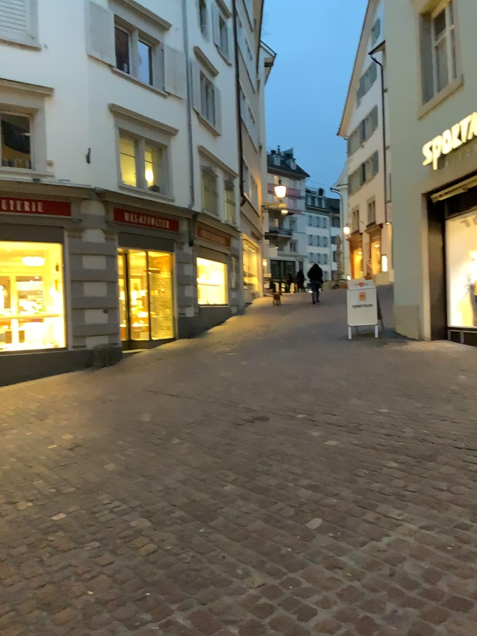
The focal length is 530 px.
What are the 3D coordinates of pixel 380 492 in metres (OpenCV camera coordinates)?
(0.81, 1.02, 2.98)

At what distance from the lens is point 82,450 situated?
15.4ft

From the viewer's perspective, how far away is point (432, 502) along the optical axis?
2781 mm

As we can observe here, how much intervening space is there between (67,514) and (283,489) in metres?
1.36

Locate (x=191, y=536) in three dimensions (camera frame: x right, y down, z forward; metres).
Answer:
(-0.24, 1.18, 2.77)

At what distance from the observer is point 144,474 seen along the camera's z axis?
3828 millimetres

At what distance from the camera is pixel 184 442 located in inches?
177

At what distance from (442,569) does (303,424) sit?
231cm

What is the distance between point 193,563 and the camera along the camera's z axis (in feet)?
8.16

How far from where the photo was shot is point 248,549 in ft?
8.39

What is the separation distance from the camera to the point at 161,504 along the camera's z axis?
324cm

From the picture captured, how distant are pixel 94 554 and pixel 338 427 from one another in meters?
2.21

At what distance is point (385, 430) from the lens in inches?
160

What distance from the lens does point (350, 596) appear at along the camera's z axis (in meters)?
2.08

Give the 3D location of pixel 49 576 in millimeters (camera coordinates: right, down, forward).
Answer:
(-918, 1297, 2578)
